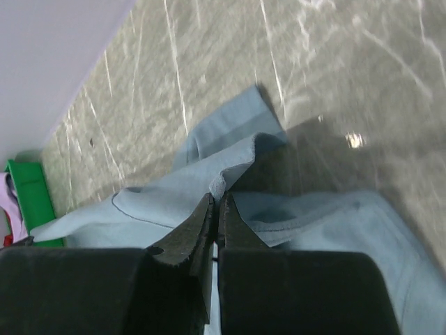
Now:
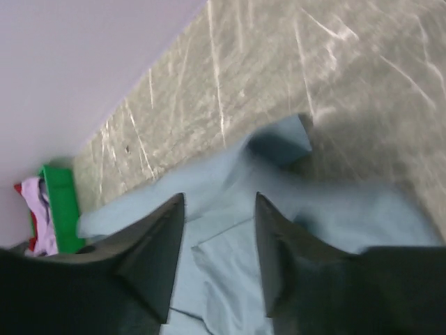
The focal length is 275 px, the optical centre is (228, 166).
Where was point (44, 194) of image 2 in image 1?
[13, 191]
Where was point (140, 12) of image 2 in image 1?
out of view
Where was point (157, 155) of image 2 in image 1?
[120, 149]
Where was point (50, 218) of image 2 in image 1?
[22, 216]
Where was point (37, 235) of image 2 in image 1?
[12, 233]
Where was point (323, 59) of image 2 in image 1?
[294, 35]
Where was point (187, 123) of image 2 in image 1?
[147, 114]
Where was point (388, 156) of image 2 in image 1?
[373, 158]
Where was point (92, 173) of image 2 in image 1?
[60, 167]
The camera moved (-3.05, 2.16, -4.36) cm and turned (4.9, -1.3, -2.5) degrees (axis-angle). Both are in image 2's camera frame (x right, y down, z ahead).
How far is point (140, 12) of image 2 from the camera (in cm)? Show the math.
Match in image 1: out of view, so can't triangulate
Depth ≈ 32.6 cm
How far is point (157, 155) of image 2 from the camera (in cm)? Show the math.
Match in image 1: (120, 149)
Lens distortion: small
With the camera's turn undone = (120, 149) rotated by (-4.9, 1.3, 2.5) degrees = (128, 168)
Parallax in x = 128 − 157 = -29 px
Pixels from centre = 128 − 228 = -100 px
Depth = (focal length × move right − pixels from centre × move ahead) ÷ parallax = (275 × (-3.05) − (-100) × (-4.36)) ÷ (-29) = (-838.75 − 436) ÷ (-29) = -1274.75 ÷ (-29) = 44.0 cm
